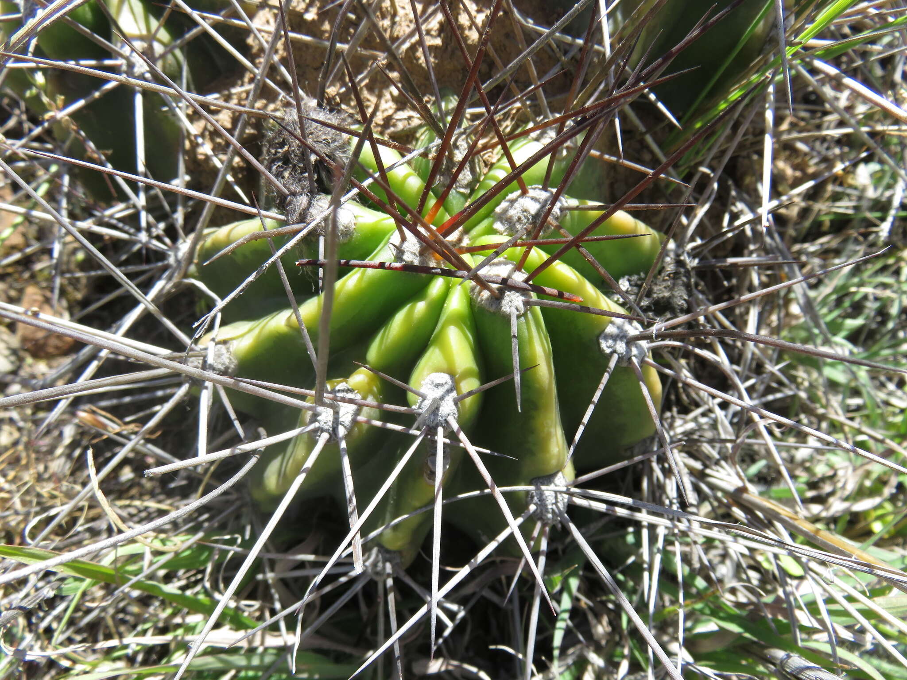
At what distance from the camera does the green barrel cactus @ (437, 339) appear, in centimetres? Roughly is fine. About 13 centimetres
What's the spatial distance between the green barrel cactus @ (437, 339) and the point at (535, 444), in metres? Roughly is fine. About 0.03 metres
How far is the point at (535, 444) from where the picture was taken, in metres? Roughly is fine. About 0.14 metres
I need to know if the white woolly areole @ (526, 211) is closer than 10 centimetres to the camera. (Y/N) N
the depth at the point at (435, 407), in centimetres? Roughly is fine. About 13 centimetres
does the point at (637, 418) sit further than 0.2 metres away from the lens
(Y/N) N
